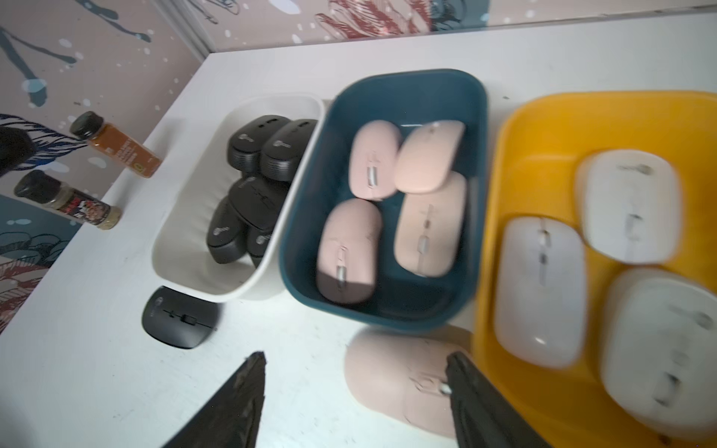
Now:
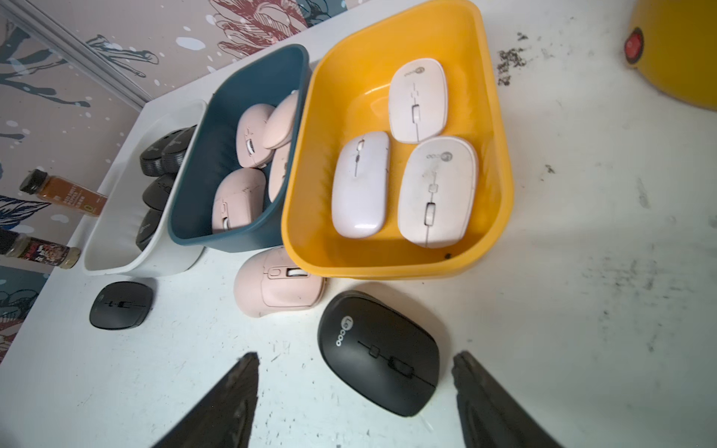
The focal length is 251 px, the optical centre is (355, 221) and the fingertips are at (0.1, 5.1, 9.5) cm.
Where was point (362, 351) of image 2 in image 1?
out of view
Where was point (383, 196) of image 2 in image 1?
[582, 325]
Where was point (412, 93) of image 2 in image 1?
[631, 197]
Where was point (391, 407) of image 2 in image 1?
out of view
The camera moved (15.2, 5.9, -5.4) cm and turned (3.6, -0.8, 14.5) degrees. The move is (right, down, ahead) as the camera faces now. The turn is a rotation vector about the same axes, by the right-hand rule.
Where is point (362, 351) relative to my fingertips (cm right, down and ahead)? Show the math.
Match in image 1: out of view, so can't triangulate
Depth by eye ≈ 17.7 cm
Right of the camera ≈ 0.5 cm
Down from the camera ≈ 8.5 cm
From the fingertips = (right, down, depth) − fingertips = (0.5, 8.5, 17.7) − (0.1, 5.1, 9.5) = (0.4, 3.4, 8.2) cm
Would closing now pinch that exact spot? no
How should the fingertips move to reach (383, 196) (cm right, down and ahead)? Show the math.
Match in image 1: (582, 325)
Lens distortion: small
Without the rotation = (582, 325) rotated by (-3.6, 0.8, -14.5) degrees = (615, 282)
Parallax in x = 615 − 383 = 232 px
Pixels from centre = 615 − 355 = 260 px
Depth = (focal length × move right − pixels from centre × move ahead) ÷ parallax = (251 × 15.2 − 260 × (-5.4)) ÷ 232 = (3815.2 − (-1404)) ÷ 232 = 5219.2 ÷ 232 = 22.5 cm
Right of the camera = (x − centre x) × depth ÷ focal length = (383 − 355) × 22.5 ÷ 251 = 2.5 cm
Down from the camera = (y − centre y) × depth ÷ focal length = (196 − 221) × 22.5 ÷ 251 = -2.2 cm
From the fingertips = (right, down, depth) − fingertips = (2.5, -2.2, 22.5) − (0.1, 5.1, 9.5) = (2.4, -7.3, 13.0) cm
Would closing now pinch that exact spot? no
